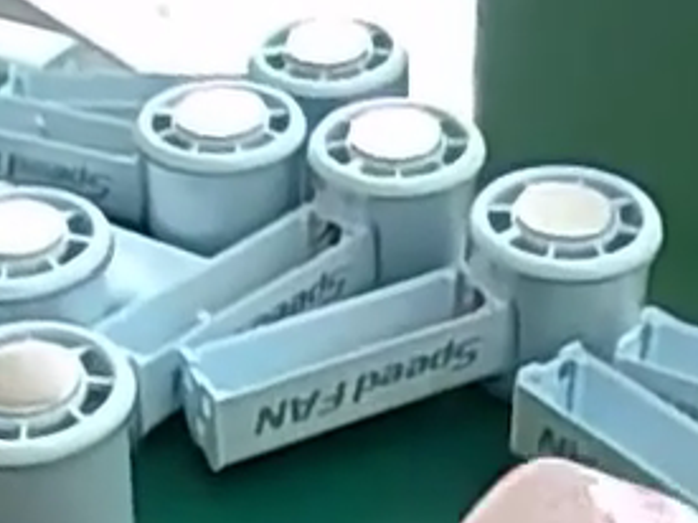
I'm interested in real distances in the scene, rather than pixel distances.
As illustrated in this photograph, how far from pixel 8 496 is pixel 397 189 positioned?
0.170 metres

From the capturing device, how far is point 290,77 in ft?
1.871

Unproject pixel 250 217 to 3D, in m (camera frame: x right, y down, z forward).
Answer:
(-0.033, -0.015, 0.539)

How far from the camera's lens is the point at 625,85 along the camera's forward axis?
3.619 ft

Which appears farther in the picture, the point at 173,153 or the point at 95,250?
the point at 173,153

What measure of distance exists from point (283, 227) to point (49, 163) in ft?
0.321

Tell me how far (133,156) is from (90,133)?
2.4 cm

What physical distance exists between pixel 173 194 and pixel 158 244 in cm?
1.8

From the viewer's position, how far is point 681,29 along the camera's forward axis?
3.363 ft

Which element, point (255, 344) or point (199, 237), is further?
point (199, 237)

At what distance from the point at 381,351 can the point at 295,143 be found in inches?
3.74

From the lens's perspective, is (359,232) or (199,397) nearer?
(199,397)

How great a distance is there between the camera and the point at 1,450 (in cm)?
40.8

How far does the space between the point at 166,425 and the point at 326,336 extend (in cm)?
5.8

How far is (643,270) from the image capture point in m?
0.484

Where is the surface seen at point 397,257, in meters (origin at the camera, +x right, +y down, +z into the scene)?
(0.015, -0.001, 0.520)

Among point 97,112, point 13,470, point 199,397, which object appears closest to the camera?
point 13,470

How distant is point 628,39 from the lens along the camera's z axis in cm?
105.9

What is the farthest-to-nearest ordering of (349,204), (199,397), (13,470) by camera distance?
(349,204), (199,397), (13,470)

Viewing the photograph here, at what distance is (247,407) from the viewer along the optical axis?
1.519ft

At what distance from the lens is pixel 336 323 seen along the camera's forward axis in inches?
19.29

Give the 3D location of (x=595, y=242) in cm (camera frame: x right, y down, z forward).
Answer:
(7.3, -0.6, 48.6)

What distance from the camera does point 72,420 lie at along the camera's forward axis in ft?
1.372
